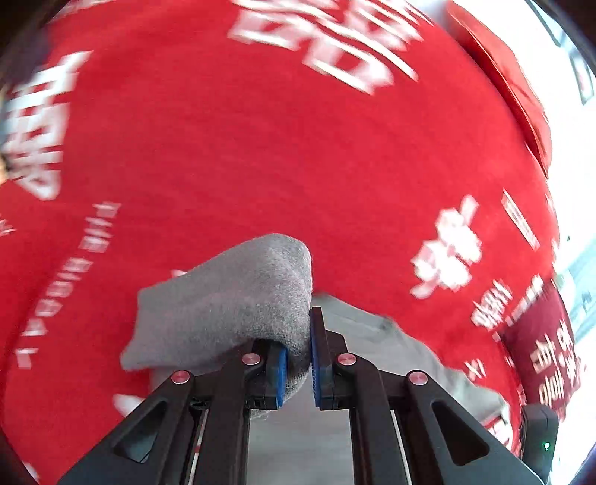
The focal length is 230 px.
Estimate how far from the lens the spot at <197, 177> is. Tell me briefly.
Maybe 248 mm.
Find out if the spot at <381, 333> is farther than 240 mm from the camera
Yes
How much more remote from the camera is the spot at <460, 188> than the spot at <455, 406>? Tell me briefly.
About 251 mm.
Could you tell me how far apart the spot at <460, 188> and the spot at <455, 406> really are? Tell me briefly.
Looks like 367 mm.
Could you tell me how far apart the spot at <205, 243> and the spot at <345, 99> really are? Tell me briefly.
Close to 252 mm.
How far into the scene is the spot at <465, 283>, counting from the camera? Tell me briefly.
Estimated at 382 mm.
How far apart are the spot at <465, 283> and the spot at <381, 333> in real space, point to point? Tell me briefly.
Somewhere around 215 mm.
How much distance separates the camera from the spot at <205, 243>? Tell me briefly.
Roughly 282 mm.
